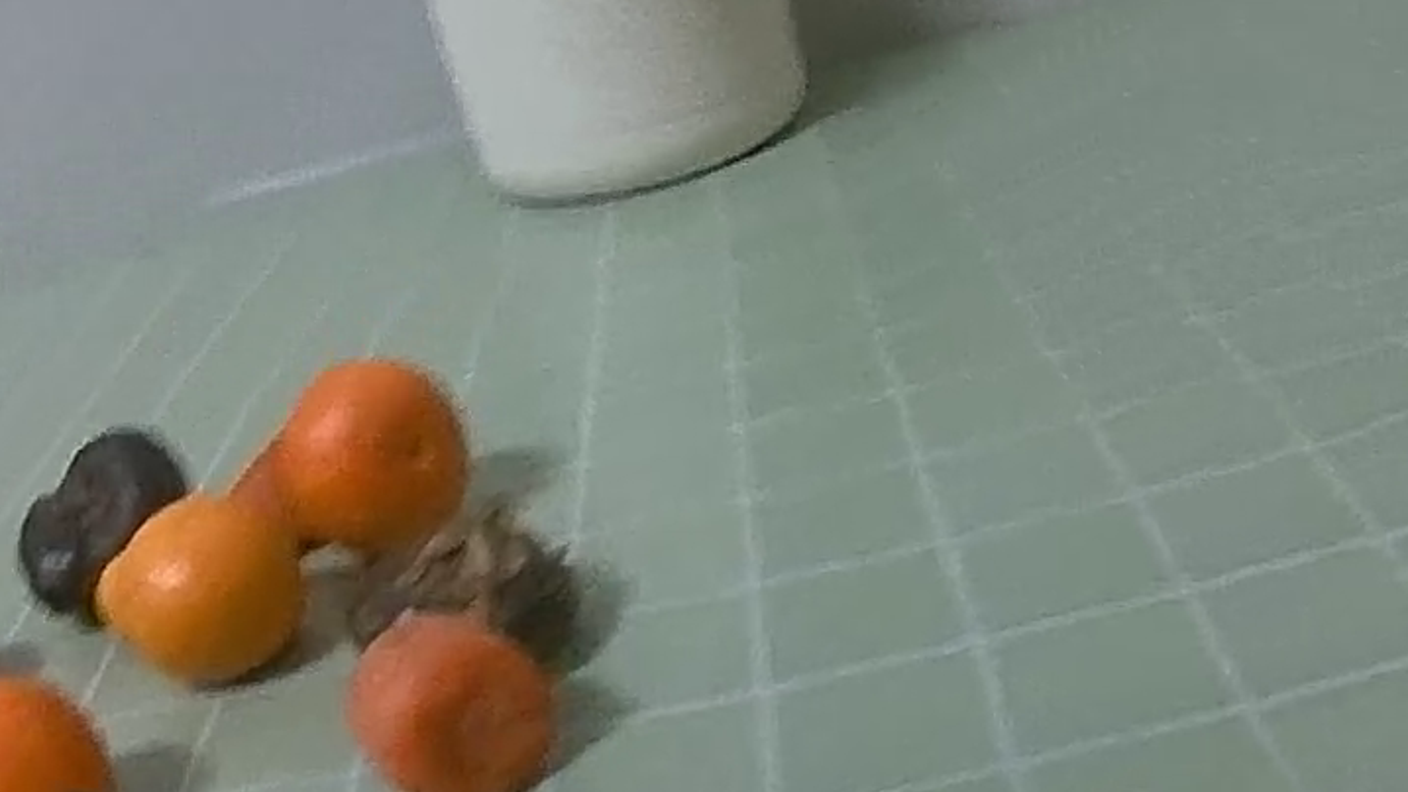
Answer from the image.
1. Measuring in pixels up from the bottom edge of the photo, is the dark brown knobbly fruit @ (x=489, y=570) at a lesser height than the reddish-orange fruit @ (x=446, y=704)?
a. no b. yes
a.
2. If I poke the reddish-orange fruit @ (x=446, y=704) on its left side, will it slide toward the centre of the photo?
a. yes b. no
a.
